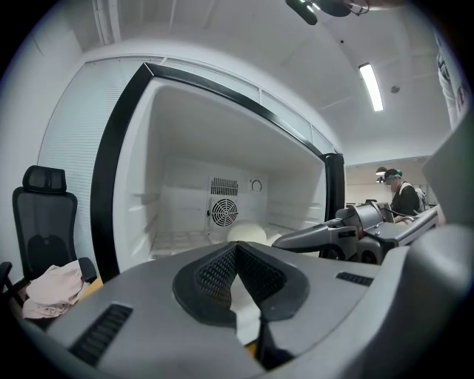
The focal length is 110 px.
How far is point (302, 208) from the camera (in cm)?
28.7
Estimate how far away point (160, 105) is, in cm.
8.5
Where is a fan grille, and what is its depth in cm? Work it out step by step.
Pixel: (222, 213)
Opposite edges: (214, 222), (234, 202)
Size in the image = √((234 − 214)² + (222 − 202)²) = 28 px
True size ≈ 8.1 cm
Distance = focal length × true size / size in the image = 110 × 8.1 / 28 = 31.8 cm
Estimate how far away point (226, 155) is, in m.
0.23
